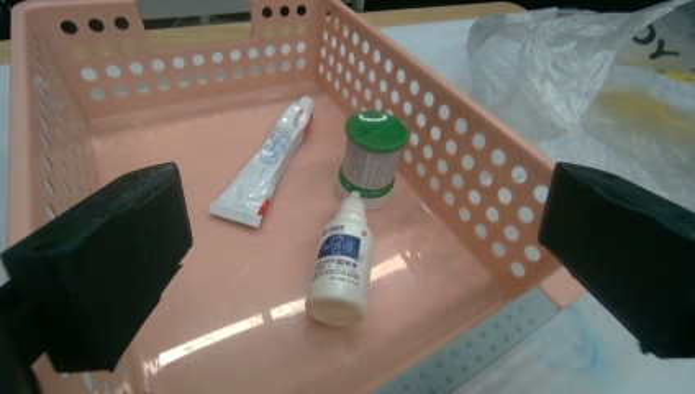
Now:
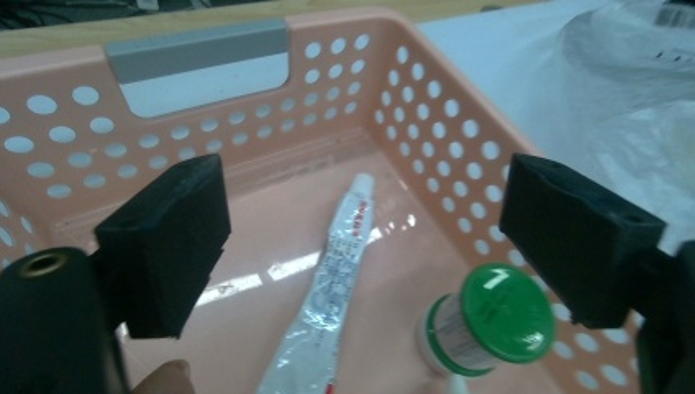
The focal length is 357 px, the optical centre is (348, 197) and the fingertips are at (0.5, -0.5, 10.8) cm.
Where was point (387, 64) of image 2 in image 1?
[321, 27]
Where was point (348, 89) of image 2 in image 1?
[296, 47]
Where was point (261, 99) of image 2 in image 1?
[233, 45]
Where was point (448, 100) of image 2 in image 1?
[363, 43]
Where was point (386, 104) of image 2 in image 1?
[323, 56]
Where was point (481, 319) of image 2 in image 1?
[358, 132]
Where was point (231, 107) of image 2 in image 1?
[213, 48]
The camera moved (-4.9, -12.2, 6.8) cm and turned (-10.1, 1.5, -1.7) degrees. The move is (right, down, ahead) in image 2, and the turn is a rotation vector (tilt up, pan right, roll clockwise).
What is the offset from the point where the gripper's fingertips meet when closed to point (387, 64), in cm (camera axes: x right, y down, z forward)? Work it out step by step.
Same point in image 1: (321, 27)
Lens distortion: small
With the camera's turn undone = (321, 27) rotated by (10.1, -1.5, 1.7) degrees = (315, -60)
Shift in y = -60 − 64 = -124 px
Pixels from centre = -60 − 197 = -257 px
Depth = (focal length × move down − pixels from centre × move ahead) ÷ shift = (357 × (-12.2) − (-257) × 6.8) ÷ (-124) = (-4355.4 − (-1747.6)) ÷ (-124) = -2607.8 ÷ (-124) = 21.0 cm
Right of the camera = (x − centre x) × depth ÷ focal length = (387 − 348) × 21.0 ÷ 357 = 2.3 cm
Down from the camera = (y − centre y) × depth ÷ focal length = (64 − 197) × 21.0 ÷ 357 = -7.8 cm
Offset = (right, down, depth) − fingertips = (2.3, -7.8, 21.0) − (0.5, -0.5, 10.8) = (1.8, -7.3, 10.2) cm
Between the fingers? no
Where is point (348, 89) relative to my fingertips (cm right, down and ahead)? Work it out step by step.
Same point in image 1: (296, 47)
Lens distortion: small
With the camera's turn undone = (296, 47) rotated by (10.1, -1.5, 1.7) degrees = (287, -37)
Shift in y = -37 − 89 = -126 px
Pixels from centre = -37 − 197 = -234 px
Depth = (focal length × move down − pixels from centre × move ahead) ÷ shift = (357 × (-12.2) − (-234) × 6.8) ÷ (-126) = (-4355.4 − (-1591.2)) ÷ (-126) = -2764.2 ÷ (-126) = 21.9 cm
Right of the camera = (x − centre x) × depth ÷ focal length = (348 − 348) × 21.9 ÷ 357 = 0.0 cm
Down from the camera = (y − centre y) × depth ÷ focal length = (89 − 197) × 21.9 ÷ 357 = -6.6 cm
Offset = (right, down, depth) − fingertips = (0.0, -6.6, 21.9) − (0.5, -0.5, 10.8) = (-0.5, -6.1, 11.1) cm
Between the fingers? no
